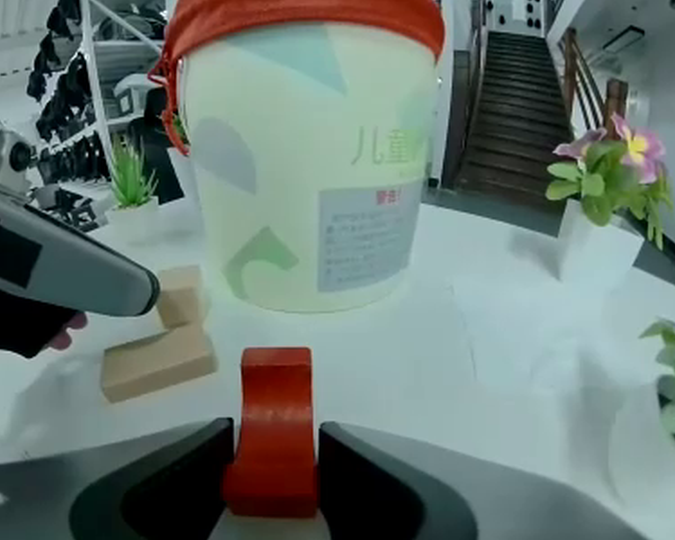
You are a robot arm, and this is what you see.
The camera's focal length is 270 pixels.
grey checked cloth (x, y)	not in view
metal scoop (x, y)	not visible
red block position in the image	(274, 423)
